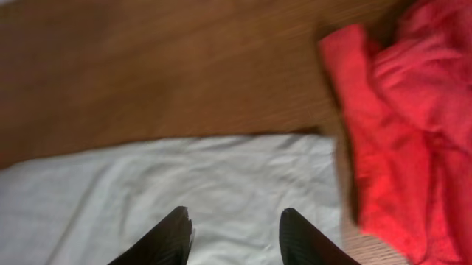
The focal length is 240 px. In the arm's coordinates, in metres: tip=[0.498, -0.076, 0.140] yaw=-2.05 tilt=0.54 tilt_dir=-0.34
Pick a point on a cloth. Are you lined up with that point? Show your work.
Cloth: at (85, 199)
Spot straight below the gripper: (246, 183)
Gap right in the picture ≈ -0.169 m
Gap up in the picture ≈ -0.021 m
Picture right, in the arm's axes = (cos(yaw), sin(yaw)) = (cos(-2.05), sin(-2.05)) = (-0.461, -0.887)
Picture up, in the arm's axes = (-sin(yaw), cos(yaw)) = (0.887, -0.461)
Move = gap right · picture right + gap up · picture up = -0.169 · (-0.461, -0.887) + (-0.021) · (0.887, -0.461) = (0.059, 0.160) m
New position = tip + move = (0.498, -0.076) + (0.059, 0.160) = (0.557, 0.084) m
Distance to move = √(0.059² + 0.160²) = 0.171 m
Lined up (within 0.02 m)? 0.171 ≥ 0.02, so no
